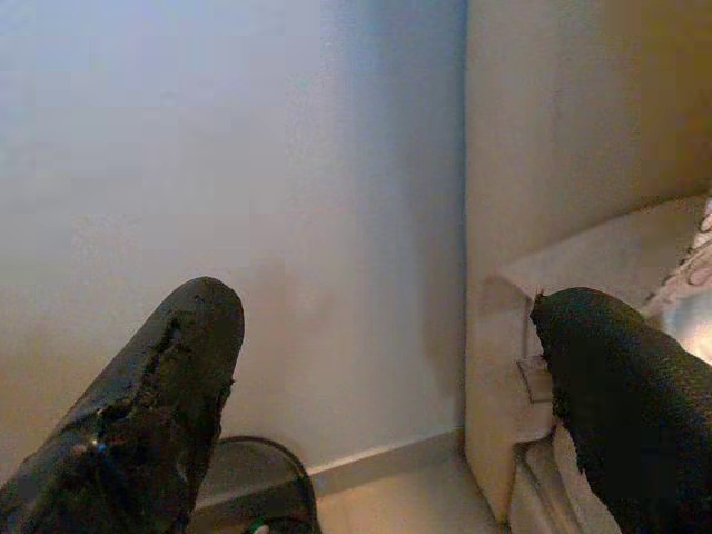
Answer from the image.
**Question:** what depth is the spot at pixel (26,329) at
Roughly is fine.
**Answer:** I'd estimate 50 cm.

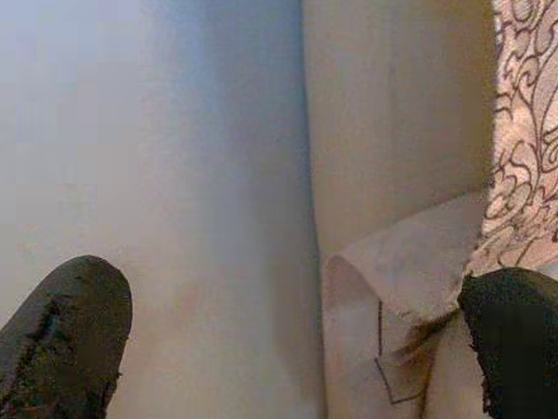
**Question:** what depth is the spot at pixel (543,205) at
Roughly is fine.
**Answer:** I'd estimate 24 cm.

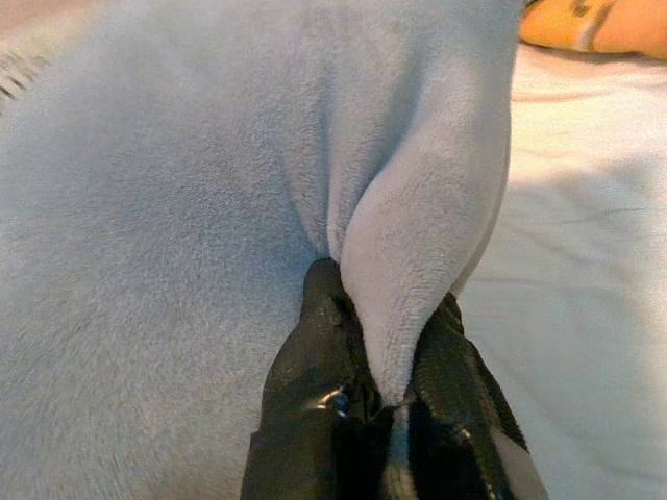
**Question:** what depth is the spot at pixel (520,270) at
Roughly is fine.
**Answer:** I'd estimate 27 cm.

